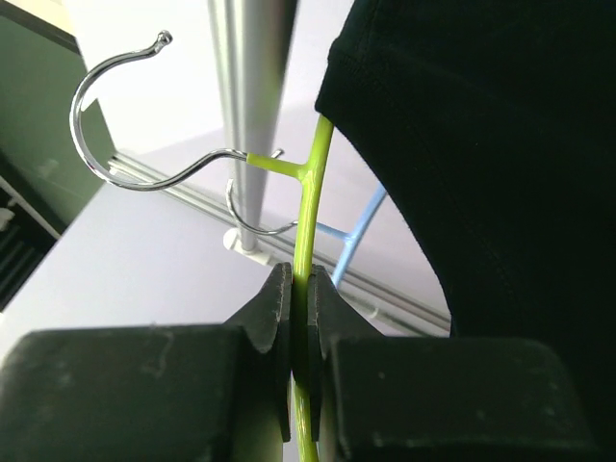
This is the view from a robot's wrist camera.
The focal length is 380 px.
Need depth of the t-shirt seen at 481,145 from the camera.
142 mm
The rail seen at 252,97 is how far from the camera?
112 mm
nearer the camera? pixel 504,254 or pixel 104,261
pixel 504,254
Are the camera and pixel 2,234 separated by more than 3000 mm?
no
